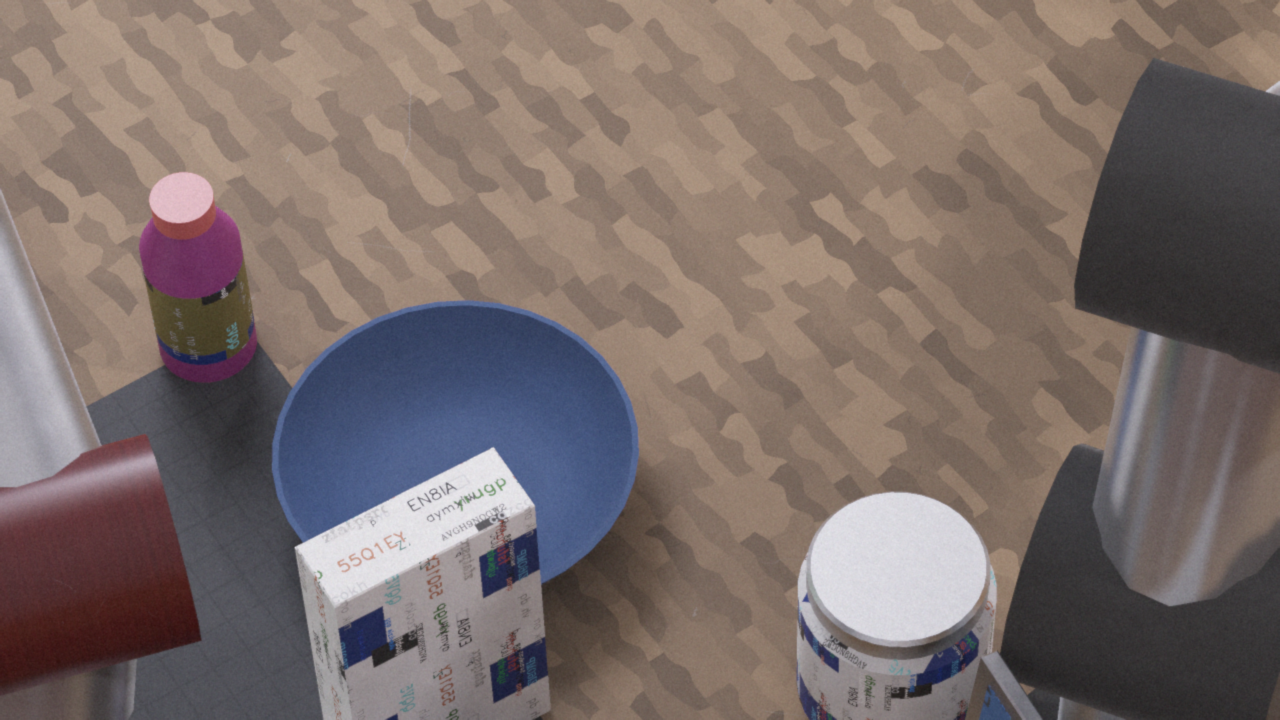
Q: distance between the jar at pixel (x=893, y=611) and the bottle at pixel (x=196, y=282)?
0.38 metres.

What's the distance between pixel (x=1035, y=384) and pixel (x=769, y=560)?
0.17 metres.

What depth would a depth sensor at the camera report for the jar at pixel (x=893, y=611)?
1.83 metres.

Along the viewing direction, how far away is pixel (x=1035, y=384)?
2.02 metres.

What distance separates the box at pixel (x=431, y=603) from the camera?
1.79 metres.

What distance is the bowl at pixel (x=453, y=410) from the camera at?
2.02 metres.

